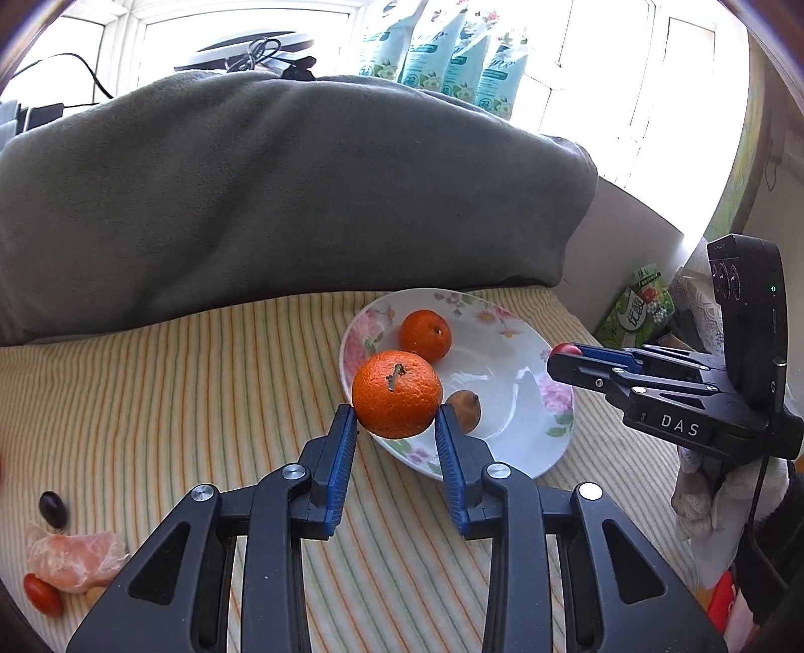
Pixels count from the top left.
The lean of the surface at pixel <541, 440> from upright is 57°.
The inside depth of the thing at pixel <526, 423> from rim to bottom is 3 cm.
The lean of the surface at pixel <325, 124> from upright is 5°.
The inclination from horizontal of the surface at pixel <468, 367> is 2°.
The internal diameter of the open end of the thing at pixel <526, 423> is 17 cm.
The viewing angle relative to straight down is 49°.
